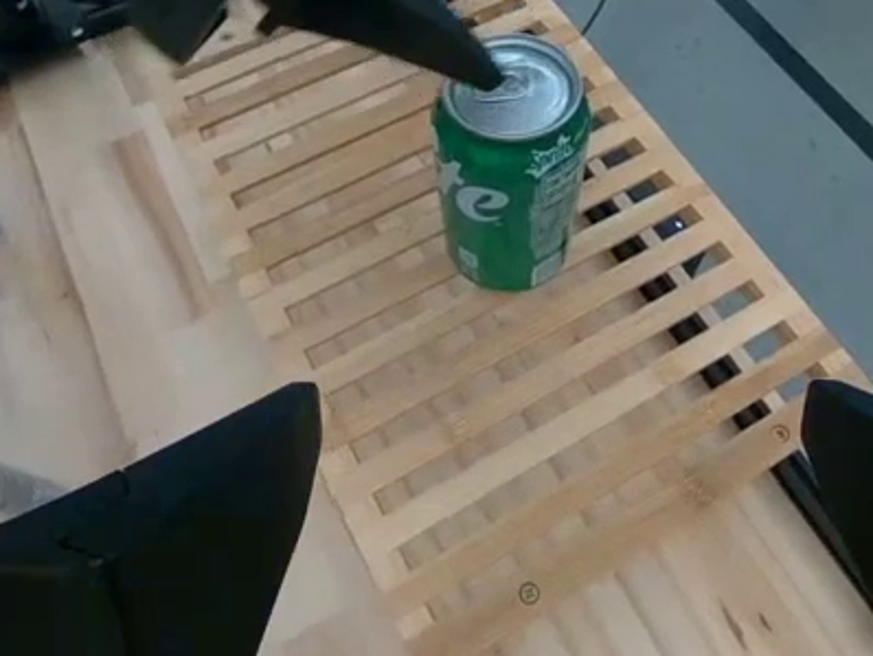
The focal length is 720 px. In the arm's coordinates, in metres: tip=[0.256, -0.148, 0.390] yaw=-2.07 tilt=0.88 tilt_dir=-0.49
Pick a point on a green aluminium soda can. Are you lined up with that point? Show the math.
Green aluminium soda can: pixel (512, 130)
Where the gripper would land if it went straight down: (534, 592)
Offset right in the picture ~ -0.010 m
Offset up in the picture ~ 0.146 m
Picture right, in the arm's axes = (cos(yaw), sin(yaw)) = (cos(-2.07), sin(-2.07)) = (-0.479, -0.878)
Picture up, in the arm's axes = (-sin(yaw), cos(yaw)) = (0.878, -0.479)
Move = offset right * picture right + offset up * picture up = -0.010 * (-0.479, -0.878) + 0.146 * (0.878, -0.479) = (0.133, -0.061) m
Target = tip + move = (0.256, -0.148) + (0.133, -0.061) = (0.389, -0.209) m
Length of the move = sqrt(0.133**2 + (-0.061)**2) = 0.146 m
Lined up (within 0.02 m)? 0.146 >= 0.02, so no
